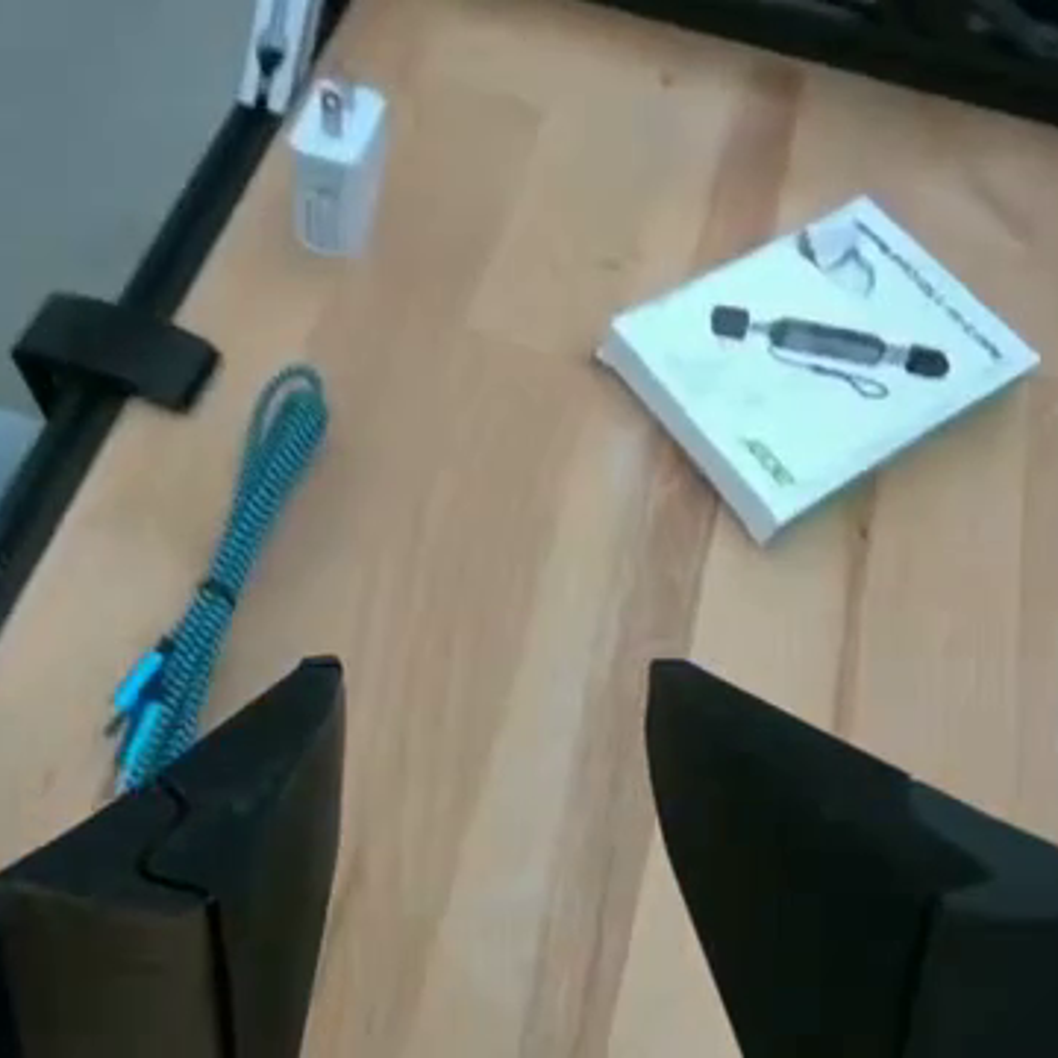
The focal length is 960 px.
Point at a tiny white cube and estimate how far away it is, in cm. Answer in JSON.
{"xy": [333, 154], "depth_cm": 29.0}
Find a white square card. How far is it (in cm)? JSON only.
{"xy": [815, 360], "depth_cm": 30.0}
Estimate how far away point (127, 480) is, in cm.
28.6
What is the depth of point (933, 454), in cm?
30.7
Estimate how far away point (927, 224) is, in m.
0.352
